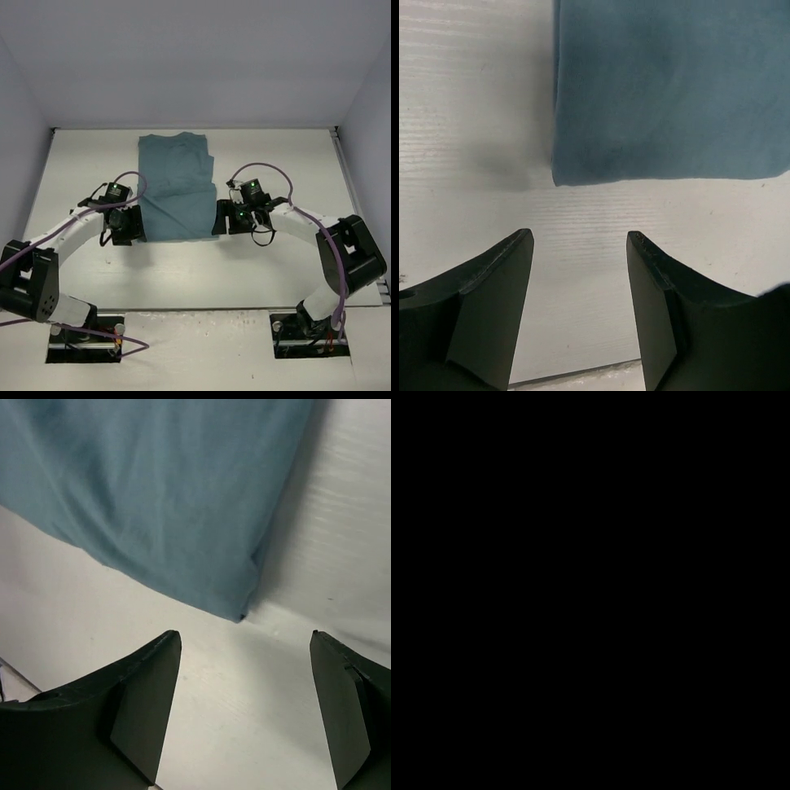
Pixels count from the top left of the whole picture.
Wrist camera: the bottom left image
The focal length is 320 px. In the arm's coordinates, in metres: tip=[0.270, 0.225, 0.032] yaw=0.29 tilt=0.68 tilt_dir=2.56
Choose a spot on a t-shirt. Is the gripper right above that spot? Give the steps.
T-shirt: pixel (149, 496)
Where the gripper would land: (270, 614)
Gap right in the picture ≈ -0.076 m
Gap up in the picture ≈ 0.060 m
Picture right, in the arm's axes = (cos(yaw), sin(yaw)) = (cos(0.29), sin(0.29)) = (0.958, 0.286)
Picture up, in the arm's axes = (-sin(yaw), cos(yaw)) = (-0.286, 0.958)
Move = gap right * picture right + gap up * picture up = -0.076 * (0.958, 0.286) + 0.060 * (-0.286, 0.958) = (-0.090, 0.036) m
New position = tip + move = (0.270, 0.225) + (-0.090, 0.036) = (0.180, 0.261) m
Length of the move = sqrt((-0.090)^2 + 0.036^2) = 0.097 m
Lined up (within 0.02 m)? 0.097 >= 0.02, so no
